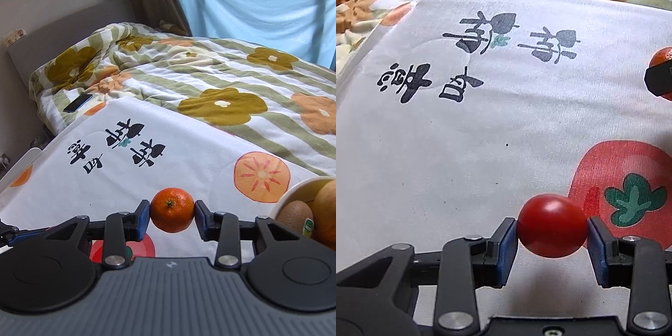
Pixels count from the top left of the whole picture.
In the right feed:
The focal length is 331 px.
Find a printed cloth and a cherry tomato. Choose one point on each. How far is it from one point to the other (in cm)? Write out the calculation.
Printed cloth: pixel (470, 145), depth ≈ 22.0 cm
Cherry tomato: pixel (552, 232), depth ≈ 13.4 cm
Difference across the image ≈ 6.8 cm
Depth difference = 22.0 - 13.4 = 8.6 cm
Straight-line distance = sqrt(difference across the image^2 + depth difference^2) = sqrt(6.8^2 + 8.6^2) = 11.0 cm
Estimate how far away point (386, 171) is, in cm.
20.7
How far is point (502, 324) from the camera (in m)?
0.062
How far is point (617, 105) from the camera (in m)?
0.239
